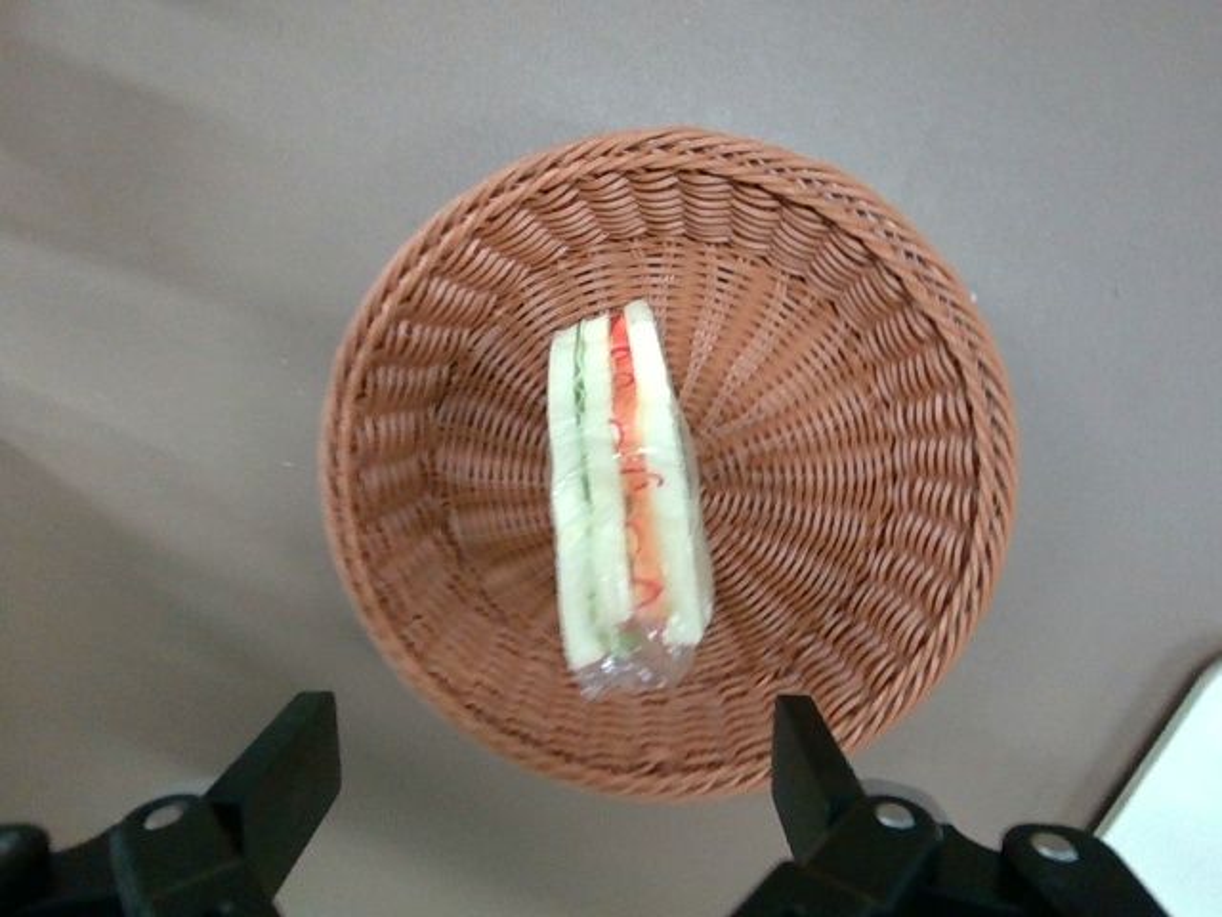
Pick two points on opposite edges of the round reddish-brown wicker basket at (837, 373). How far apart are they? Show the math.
True size ≈ 29.0 cm
Edges: (349, 588), (988, 335)
Apparent size = √((988 - 349)² + (588 - 335)²) = 687 px
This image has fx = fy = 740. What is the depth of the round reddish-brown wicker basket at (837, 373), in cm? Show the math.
Distance = focal length · true size / apparent size = 740 · 29.0 / 687 = 31.2 cm
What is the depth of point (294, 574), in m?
0.40
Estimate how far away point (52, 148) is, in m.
0.35
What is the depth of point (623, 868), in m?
0.43
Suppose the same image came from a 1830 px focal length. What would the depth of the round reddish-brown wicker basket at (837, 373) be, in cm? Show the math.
Distance = focal length · true size / apparent size = 1830 · 29.0 / 687 = 77.2 cm
